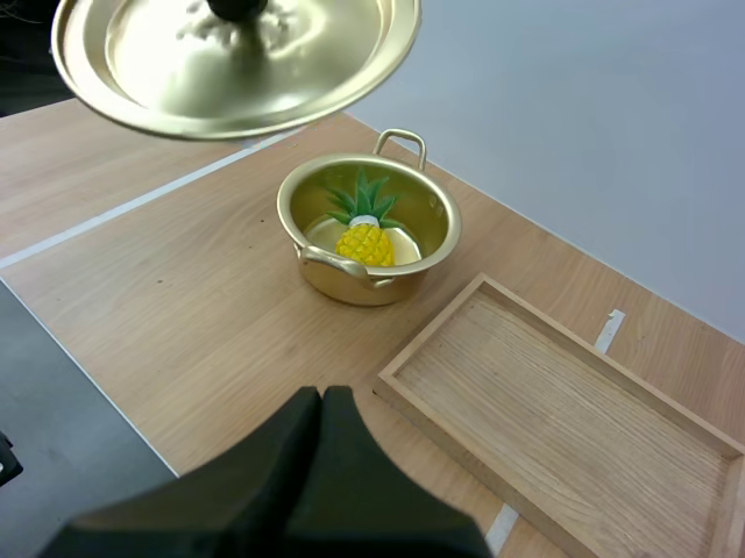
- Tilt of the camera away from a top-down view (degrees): 42
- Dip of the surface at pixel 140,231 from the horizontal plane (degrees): 0
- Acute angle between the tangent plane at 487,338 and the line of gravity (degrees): 89
